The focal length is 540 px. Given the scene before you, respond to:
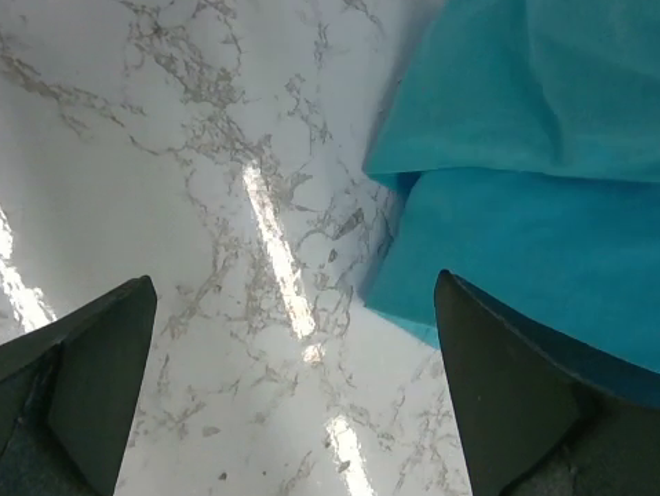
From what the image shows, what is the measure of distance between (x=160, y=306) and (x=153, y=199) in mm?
59

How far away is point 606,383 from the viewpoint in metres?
0.080

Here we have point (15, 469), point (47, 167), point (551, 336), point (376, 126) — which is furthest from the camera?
point (376, 126)

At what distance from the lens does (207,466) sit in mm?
326

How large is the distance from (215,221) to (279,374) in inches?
4.14

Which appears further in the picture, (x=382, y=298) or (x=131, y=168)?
(x=382, y=298)

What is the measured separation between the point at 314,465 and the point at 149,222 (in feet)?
0.646

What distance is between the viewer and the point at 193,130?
276mm

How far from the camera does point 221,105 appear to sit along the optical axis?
28.0 centimetres

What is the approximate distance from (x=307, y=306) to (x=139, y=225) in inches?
4.45

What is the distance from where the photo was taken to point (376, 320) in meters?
0.360

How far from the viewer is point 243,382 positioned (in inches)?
12.75

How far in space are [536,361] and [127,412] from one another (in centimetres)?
9.1

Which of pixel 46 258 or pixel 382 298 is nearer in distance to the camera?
pixel 46 258

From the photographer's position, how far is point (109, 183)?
0.263 metres

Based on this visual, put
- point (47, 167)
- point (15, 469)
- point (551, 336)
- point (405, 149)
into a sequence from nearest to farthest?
point (15, 469)
point (551, 336)
point (47, 167)
point (405, 149)

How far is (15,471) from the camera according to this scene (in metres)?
0.077

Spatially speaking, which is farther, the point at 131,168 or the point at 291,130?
the point at 291,130

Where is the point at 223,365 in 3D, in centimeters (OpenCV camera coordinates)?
(-6.2, 6.8, 31.5)

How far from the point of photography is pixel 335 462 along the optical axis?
37.0cm

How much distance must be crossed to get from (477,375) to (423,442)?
31.0 centimetres

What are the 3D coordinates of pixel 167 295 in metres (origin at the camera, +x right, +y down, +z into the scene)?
(-0.088, 0.026, 0.290)

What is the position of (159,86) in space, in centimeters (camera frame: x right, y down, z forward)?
(-8.6, -8.2, 26.3)
